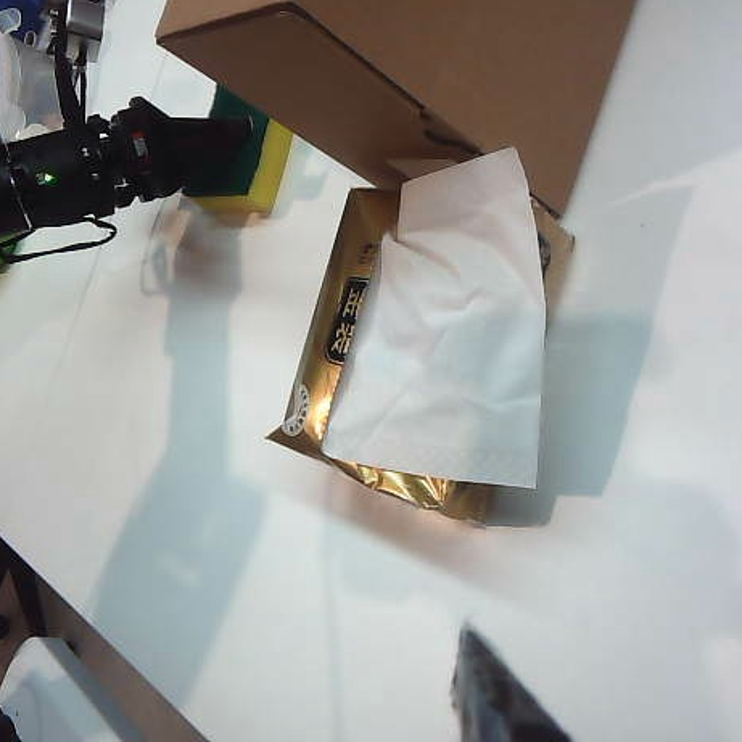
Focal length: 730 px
**If you cropped rows off the top of the photo one at a time, which of the sponge @ (247, 171) or the tissue pack @ (441, 356) would disappear first? Answer in JSON.**
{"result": "the sponge"}

**Making a two-panel strip of the tissue pack @ (441, 356) and the sponge @ (247, 171) arranged as they are in the photo, which panel goes on the right, the tissue pack @ (441, 356) or the sponge @ (247, 171)? Answer in JSON.**
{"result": "the tissue pack"}

**Suppose the image is cut in two down the middle and only the left piece is saved. Is the sponge @ (247, 171) in the saved piece? Answer in JSON.**
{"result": "yes"}

**A scanner reads this picture one horizontal line at a time, beginning with the bottom line. Which of the tissue pack @ (441, 356) or the sponge @ (247, 171) does it reach first? Answer in JSON.**
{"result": "the tissue pack"}

**Were the tissue pack @ (441, 356) moved across to the gripper's other side, would it appear left of the gripper in the image? Answer in JSON.**
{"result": "yes"}

